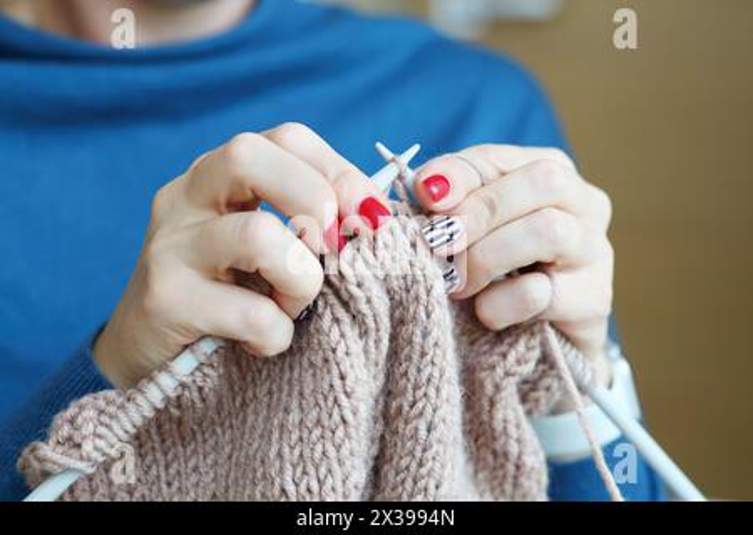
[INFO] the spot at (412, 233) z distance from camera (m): 0.52
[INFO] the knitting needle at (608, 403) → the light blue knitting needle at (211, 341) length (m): 0.16
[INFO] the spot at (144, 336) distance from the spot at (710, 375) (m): 0.31
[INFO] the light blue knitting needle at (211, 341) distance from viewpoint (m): 0.53
